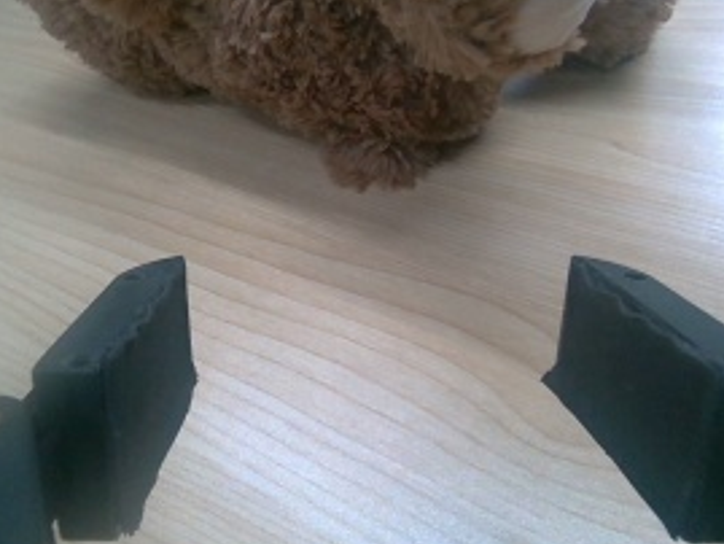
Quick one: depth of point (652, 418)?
The camera is 7.9 centimeters from point (652, 418).
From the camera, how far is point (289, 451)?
Around 16.0 centimeters.
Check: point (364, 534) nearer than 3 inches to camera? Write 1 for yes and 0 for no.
0
